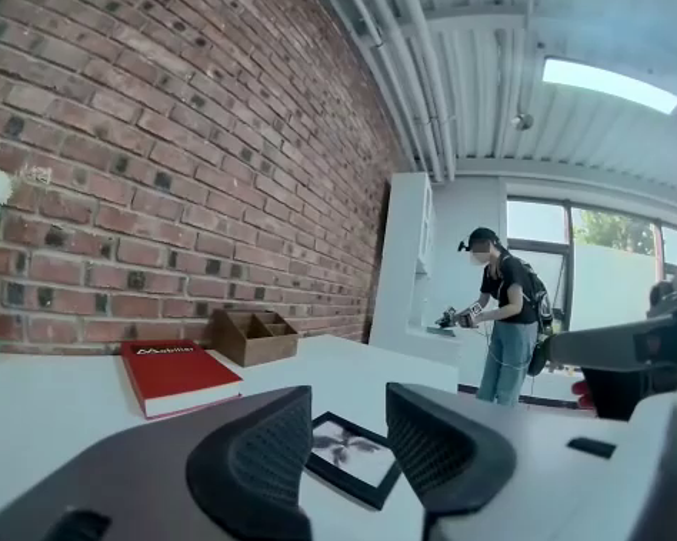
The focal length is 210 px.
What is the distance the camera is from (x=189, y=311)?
0.489 metres

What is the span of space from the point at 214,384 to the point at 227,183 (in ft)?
1.672

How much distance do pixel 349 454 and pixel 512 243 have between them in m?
3.099

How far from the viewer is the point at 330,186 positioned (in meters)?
0.983

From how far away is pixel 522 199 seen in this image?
2.278 meters

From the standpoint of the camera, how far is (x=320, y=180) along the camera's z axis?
0.912 meters

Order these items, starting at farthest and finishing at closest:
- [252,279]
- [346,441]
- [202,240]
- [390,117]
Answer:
[390,117]
[252,279]
[202,240]
[346,441]

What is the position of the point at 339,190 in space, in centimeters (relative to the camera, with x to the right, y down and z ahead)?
(0.2, -40.1, 105.0)

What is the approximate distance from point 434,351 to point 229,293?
3.909ft

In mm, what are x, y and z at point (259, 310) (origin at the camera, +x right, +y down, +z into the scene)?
(-264, 131, 688)

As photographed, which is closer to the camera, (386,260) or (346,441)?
(346,441)

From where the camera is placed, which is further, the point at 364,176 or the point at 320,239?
the point at 364,176

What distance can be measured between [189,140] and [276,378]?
0.610 m

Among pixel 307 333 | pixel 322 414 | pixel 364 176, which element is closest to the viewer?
pixel 322 414

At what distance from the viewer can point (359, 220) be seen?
49.94 inches

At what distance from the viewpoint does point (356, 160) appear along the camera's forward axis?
116.9 cm

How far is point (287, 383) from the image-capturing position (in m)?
0.423

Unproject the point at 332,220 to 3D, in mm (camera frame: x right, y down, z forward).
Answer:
(-32, -240, 1023)

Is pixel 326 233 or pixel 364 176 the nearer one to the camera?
pixel 326 233

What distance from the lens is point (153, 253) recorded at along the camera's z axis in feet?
1.336

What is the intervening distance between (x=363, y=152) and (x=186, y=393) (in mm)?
1380

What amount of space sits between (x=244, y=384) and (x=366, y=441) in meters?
0.262

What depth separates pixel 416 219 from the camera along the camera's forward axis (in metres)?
1.416
